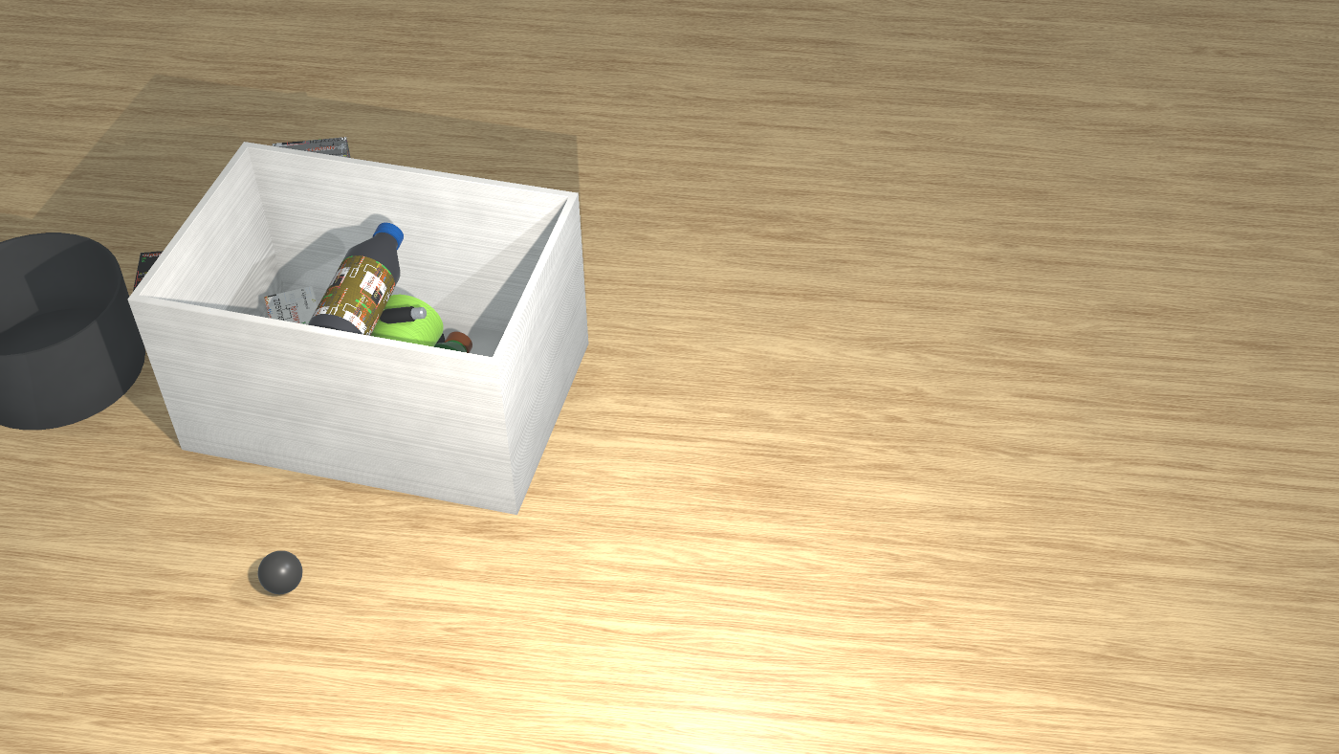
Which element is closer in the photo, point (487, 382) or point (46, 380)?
point (487, 382)

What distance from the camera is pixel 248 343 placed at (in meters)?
1.485

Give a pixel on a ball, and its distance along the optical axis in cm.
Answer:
(280, 572), 147.6 cm

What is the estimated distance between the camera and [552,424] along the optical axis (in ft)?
5.408

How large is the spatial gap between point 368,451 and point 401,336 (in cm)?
12.2

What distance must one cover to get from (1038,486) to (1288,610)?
10.56 inches

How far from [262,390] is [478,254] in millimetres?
289

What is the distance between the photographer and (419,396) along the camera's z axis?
147.6 centimetres

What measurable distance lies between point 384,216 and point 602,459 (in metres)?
0.361

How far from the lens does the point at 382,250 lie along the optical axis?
1566 millimetres

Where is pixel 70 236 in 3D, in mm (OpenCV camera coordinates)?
(-675, -158, 1715)

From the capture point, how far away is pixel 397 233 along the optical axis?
1.607m

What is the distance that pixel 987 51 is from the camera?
7.062 feet

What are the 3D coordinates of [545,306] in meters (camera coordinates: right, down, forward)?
(-0.125, -0.071, 1.542)

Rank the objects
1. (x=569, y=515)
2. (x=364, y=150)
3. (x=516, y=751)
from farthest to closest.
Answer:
(x=364, y=150) → (x=569, y=515) → (x=516, y=751)

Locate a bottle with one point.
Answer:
[362,284]

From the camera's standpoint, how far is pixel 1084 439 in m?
1.636

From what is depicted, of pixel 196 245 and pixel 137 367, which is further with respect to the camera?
pixel 137 367

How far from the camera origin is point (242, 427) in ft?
5.197
